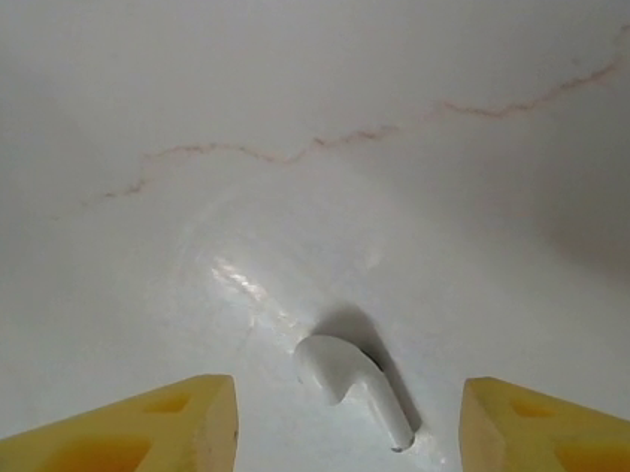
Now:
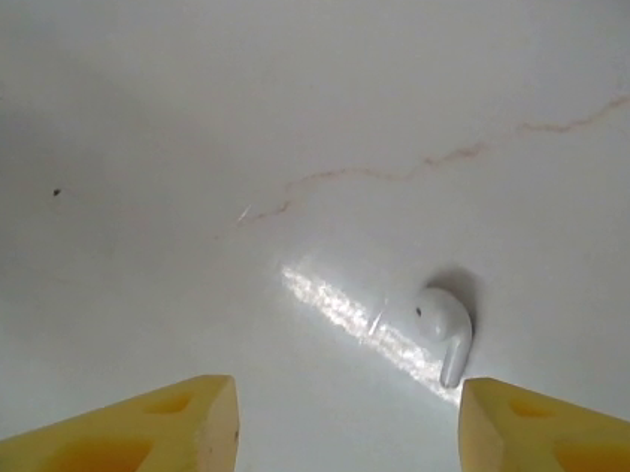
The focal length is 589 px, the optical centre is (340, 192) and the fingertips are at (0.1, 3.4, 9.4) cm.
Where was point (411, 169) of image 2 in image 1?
[298, 151]
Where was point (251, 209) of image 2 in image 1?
[99, 187]
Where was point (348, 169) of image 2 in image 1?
[219, 145]
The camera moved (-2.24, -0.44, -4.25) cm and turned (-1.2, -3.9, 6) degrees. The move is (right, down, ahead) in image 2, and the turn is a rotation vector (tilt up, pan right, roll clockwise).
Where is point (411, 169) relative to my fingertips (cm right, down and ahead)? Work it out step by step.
Match in image 1: (298, 151)
Lens distortion: small
Without the rotation = (298, 151) rotated by (1.2, 3.9, -6) degrees = (333, 141)
Shift in x = 333 - 411 = -78 px
Pixels from centre = 333 - 340 = -7 px
Depth = (focal length * move right - pixels from centre * move ahead) / shift = (589 * (-2.24) - (-7) * (-4.25)) / (-78) = (-1319.36 - 29.75) / (-78) = -1349.11 / (-78) = 17.3 cm
Right of the camera = (x - centre x) * depth / focal length = (411 - 340) * 17.3 / 589 = 2.1 cm
Down from the camera = (y - centre y) * depth / focal length = (169 - 192) * 17.3 / 589 = -0.7 cm
From the fingertips = (right, down, depth) - fingertips = (2.1, -0.7, 17.3) - (0.1, 3.4, 9.4) = (2.0, -4.1, 7.9) cm
Is that point where the fingertips would close? no
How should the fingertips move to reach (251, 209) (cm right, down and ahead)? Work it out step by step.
Match in image 1: (99, 187)
Lens distortion: small
Without the rotation = (99, 187) rotated by (1.2, 3.9, -6) degrees = (145, 197)
Shift in x = 145 - 251 = -106 px
Pixels from centre = 145 - 340 = -195 px
Depth = (focal length * move right - pixels from centre * move ahead) / shift = (589 * (-2.24) - (-195) * (-4.25)) / (-106) = (-1319.36 - 828.75) / (-106) = -2148.11 / (-106) = 20.3 cm
Right of the camera = (x - centre x) * depth / focal length = (251 - 340) * 20.3 / 589 = -3.1 cm
Down from the camera = (y - centre y) * depth / focal length = (209 - 192) * 20.3 / 589 = 0.6 cm
From the fingertips = (right, down, depth) - fingertips = (-3.1, 0.6, 20.3) - (0.1, 3.4, 9.4) = (-3.2, -2.8, 10.9) cm
Is that point where the fingertips would close? no
